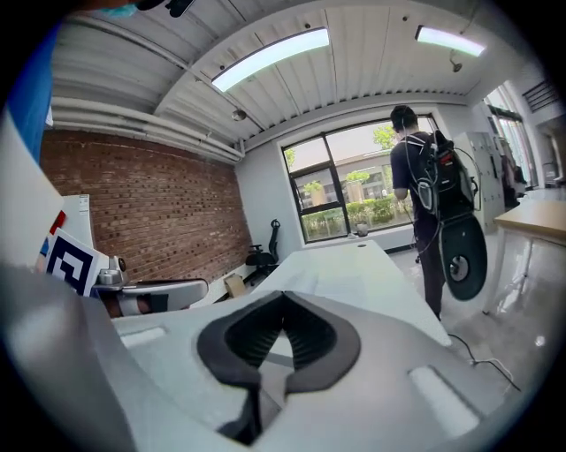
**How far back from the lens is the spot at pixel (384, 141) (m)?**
Looks like 2.059 m.

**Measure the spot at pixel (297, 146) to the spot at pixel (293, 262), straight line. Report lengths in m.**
Estimated: 2.754 m.

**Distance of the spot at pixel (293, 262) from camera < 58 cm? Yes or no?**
No.

